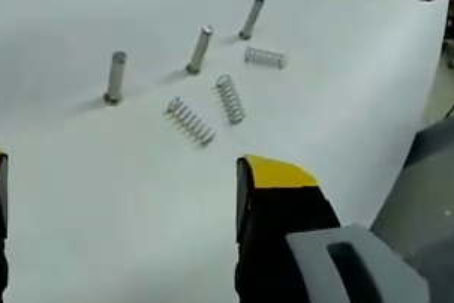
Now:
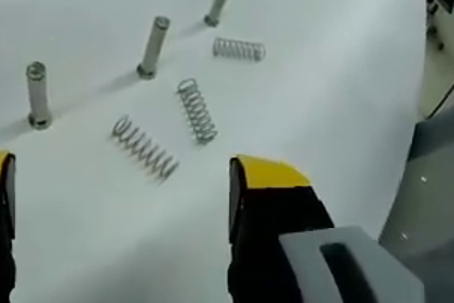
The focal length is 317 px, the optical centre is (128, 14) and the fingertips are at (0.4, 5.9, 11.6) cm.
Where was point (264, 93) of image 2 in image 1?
[285, 96]
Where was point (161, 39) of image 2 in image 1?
[206, 44]
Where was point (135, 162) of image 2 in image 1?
[183, 133]
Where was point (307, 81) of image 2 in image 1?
[321, 87]
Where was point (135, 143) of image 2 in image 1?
[184, 117]
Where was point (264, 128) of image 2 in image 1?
[282, 125]
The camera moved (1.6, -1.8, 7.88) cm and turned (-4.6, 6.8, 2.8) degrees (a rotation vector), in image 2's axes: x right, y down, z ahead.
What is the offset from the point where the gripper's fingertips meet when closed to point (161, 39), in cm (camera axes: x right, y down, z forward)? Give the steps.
Same point in image 1: (206, 44)
Lens distortion: small
Corrected for the turn = (206, 44) rotated by (4.6, -6.8, -2.8) degrees = (168, 15)
Parallax in y = 15 - 39 = -24 px
Pixels from centre = 15 - 14 = 1 px
Depth = (focal length × move down - pixels from centre × move ahead) / parallax = (317 × (-1.8) - 1 × 7.88) / (-24) = (-570.6 - 7.88) / (-24) = -578.48 / (-24) = 24.1 cm
Right of the camera = (x - centre x) × depth / focal length = (161 - 128) × 24.1 / 317 = 2.5 cm
Down from the camera = (y - centre y) × depth / focal length = (39 - 14) × 24.1 / 317 = 1.9 cm
Offset = (right, down, depth) - fingertips = (2.5, 1.9, 24.1) - (0.4, 5.9, 11.6) = (2.1, -4.0, 12.5) cm
Between the fingers? no
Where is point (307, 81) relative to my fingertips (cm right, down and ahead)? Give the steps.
Same point in image 1: (321, 87)
Lens distortion: too large to triangulate
Depth ≈ 28.0 cm
Right of the camera ≈ 18.2 cm
Down from the camera ≈ 6.8 cm
Offset = (right, down, depth) - fingertips = (18.2, 6.8, 28.0) - (0.4, 5.9, 11.6) = (17.8, 0.9, 16.4) cm
Between the fingers? no
